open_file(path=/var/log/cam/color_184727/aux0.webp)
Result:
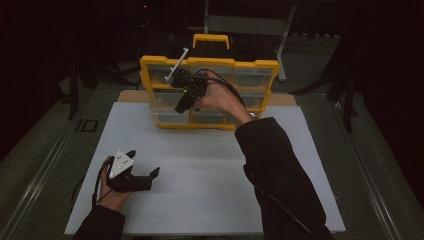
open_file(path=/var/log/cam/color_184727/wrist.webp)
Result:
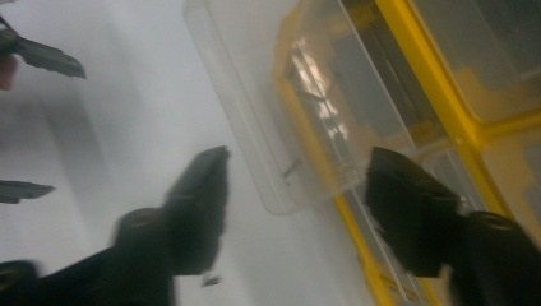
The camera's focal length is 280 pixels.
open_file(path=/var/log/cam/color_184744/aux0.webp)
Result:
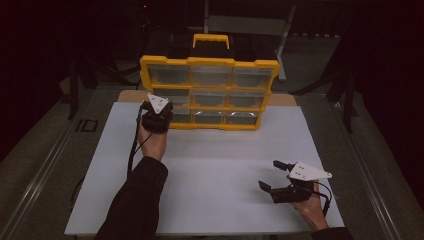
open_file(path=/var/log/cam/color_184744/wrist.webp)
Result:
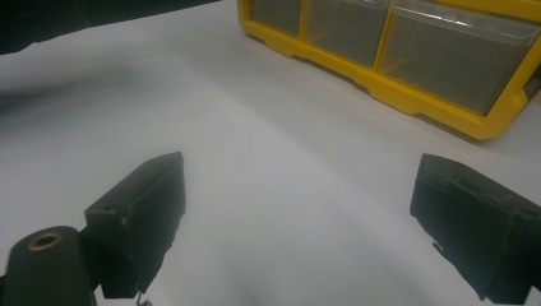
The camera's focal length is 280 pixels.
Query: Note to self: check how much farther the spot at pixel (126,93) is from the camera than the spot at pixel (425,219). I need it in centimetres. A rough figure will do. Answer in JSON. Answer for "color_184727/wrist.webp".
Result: {"answer_cm": 25}
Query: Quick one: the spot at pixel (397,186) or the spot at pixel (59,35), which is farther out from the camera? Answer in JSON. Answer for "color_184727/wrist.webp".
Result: {"answer": "spot at pixel (59,35)"}
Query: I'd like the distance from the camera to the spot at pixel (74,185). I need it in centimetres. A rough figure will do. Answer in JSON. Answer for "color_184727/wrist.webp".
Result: {"answer_cm": 30}
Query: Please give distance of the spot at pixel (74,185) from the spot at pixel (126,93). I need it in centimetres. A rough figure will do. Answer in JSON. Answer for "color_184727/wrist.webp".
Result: {"answer_cm": 12}
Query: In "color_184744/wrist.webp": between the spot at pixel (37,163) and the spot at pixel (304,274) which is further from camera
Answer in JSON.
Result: {"answer": "spot at pixel (37,163)"}
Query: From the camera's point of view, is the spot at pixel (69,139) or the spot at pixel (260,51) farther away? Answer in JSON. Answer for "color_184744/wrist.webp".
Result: {"answer": "spot at pixel (260,51)"}
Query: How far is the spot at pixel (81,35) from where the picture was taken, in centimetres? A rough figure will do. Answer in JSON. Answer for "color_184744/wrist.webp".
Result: {"answer_cm": 49}
